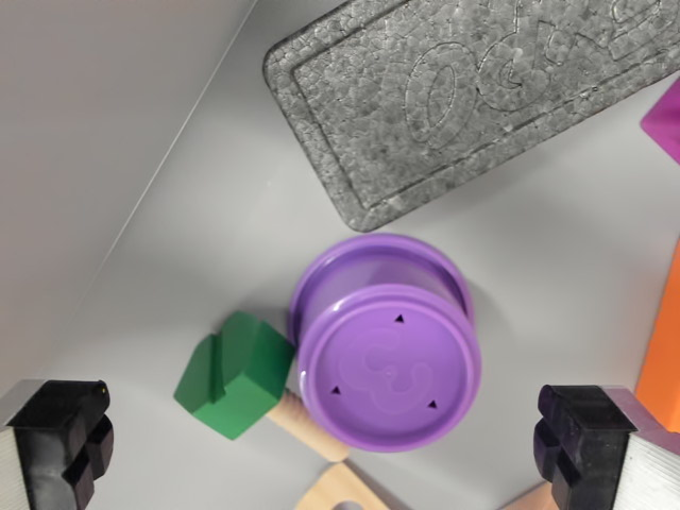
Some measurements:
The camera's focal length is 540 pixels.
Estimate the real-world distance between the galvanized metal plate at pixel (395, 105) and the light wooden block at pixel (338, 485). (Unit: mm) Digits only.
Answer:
126
